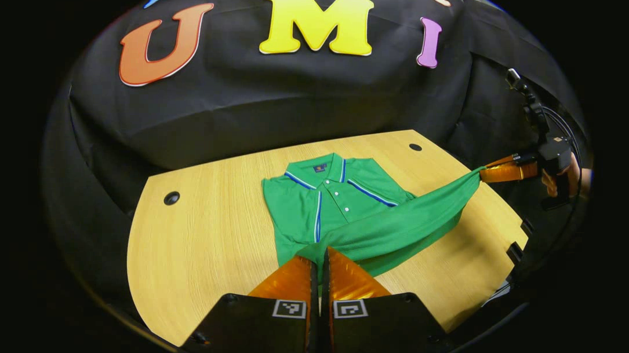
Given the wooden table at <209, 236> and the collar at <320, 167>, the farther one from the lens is the collar.
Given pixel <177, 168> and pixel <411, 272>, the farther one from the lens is pixel <177, 168>.
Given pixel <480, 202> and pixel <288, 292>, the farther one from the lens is pixel <480, 202>.
